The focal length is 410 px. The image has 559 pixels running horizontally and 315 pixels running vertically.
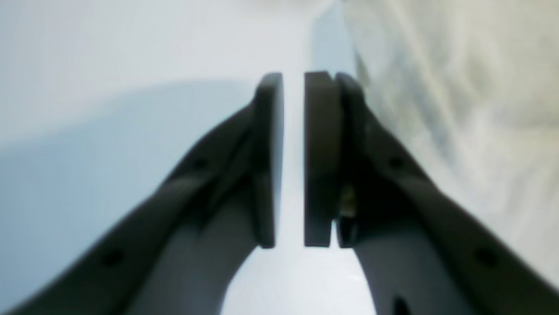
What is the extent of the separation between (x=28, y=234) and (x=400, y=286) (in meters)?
0.16

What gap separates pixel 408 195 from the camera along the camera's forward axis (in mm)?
76

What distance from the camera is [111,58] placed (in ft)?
0.47

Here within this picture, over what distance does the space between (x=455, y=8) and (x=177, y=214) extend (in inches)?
4.32

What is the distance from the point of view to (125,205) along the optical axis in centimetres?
16.9

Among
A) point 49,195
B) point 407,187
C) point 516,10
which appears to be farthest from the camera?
point 49,195

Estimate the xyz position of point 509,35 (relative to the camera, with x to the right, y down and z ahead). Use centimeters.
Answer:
(7.7, -4.1, 12.9)

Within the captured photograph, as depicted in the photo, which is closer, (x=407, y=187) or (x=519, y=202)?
(x=407, y=187)

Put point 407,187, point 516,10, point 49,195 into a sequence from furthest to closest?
point 49,195
point 516,10
point 407,187

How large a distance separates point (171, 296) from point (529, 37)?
0.436ft

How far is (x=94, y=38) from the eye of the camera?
0.14m

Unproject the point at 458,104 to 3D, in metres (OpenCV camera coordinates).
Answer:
(0.064, -0.019, 0.140)

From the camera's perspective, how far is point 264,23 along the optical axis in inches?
5.29

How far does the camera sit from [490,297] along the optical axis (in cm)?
5.5

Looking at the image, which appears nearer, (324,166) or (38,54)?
(324,166)

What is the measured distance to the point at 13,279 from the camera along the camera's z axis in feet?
0.63

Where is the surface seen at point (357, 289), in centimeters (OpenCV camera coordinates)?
(3.4, 5.6, 17.7)

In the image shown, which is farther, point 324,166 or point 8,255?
point 8,255

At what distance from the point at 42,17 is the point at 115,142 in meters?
0.05

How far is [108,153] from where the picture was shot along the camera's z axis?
0.525ft

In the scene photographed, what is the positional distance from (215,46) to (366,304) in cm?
12.4

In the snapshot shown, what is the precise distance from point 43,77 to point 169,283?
0.12 meters

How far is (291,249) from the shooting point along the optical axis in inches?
6.75
